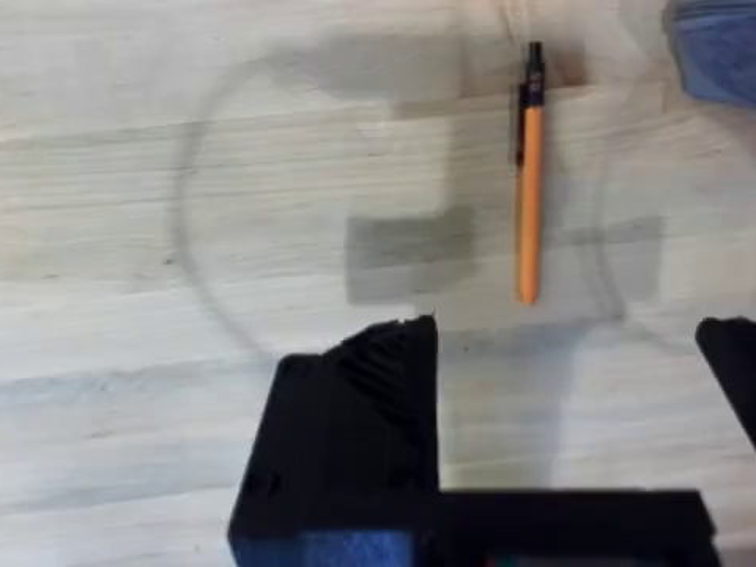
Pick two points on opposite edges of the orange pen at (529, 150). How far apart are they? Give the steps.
Real size: about 14.5 cm
Edge pixels: (526, 303), (532, 43)
Size in pixels = sqrt((532 - 526)^2 + (303 - 43)^2) = 260 px
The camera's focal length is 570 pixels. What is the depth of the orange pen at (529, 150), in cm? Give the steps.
Depth = focal length * real size / size in pixels = 570 * 14.5 / 260 = 31.8 cm
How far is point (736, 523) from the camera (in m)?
0.405
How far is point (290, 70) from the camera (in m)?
0.310
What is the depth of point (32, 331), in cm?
34.0
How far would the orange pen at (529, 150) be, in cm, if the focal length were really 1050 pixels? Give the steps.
Depth = focal length * real size / size in pixels = 1050 * 14.5 / 260 = 58.6 cm
